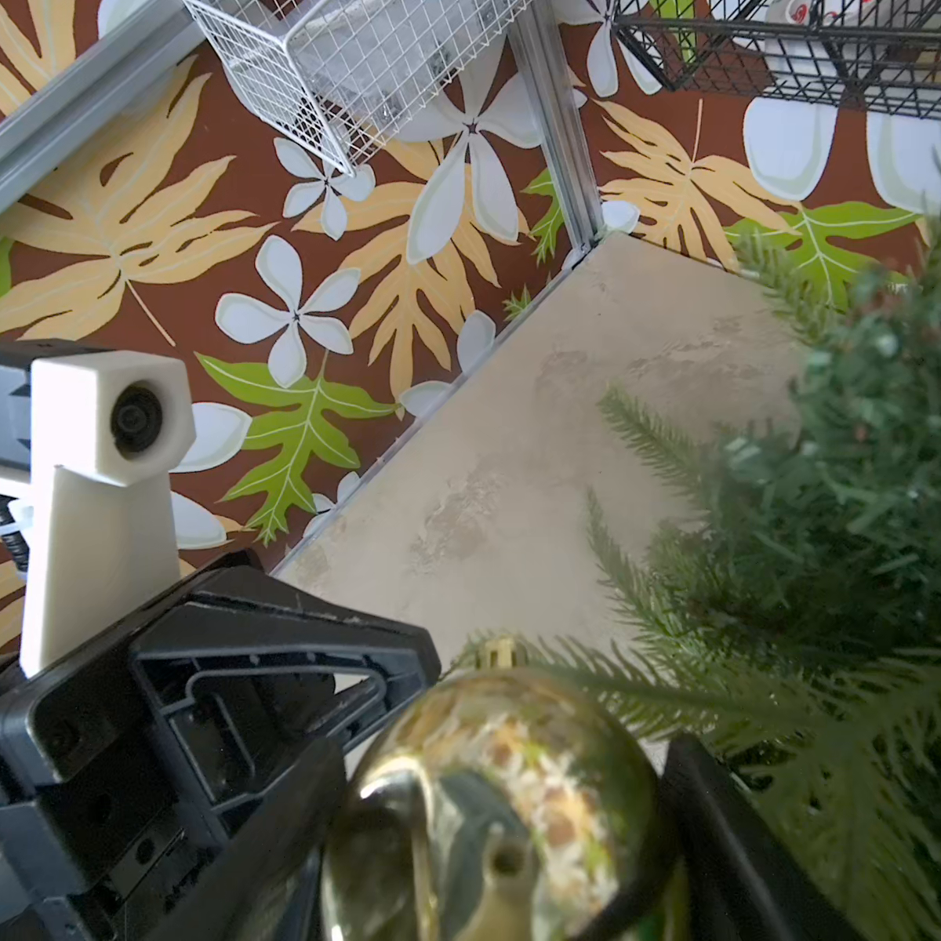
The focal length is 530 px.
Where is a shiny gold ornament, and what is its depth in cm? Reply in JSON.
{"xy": [498, 812], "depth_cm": 7.1}
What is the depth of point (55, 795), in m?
0.126
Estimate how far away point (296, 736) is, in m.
0.165
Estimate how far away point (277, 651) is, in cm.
14.5
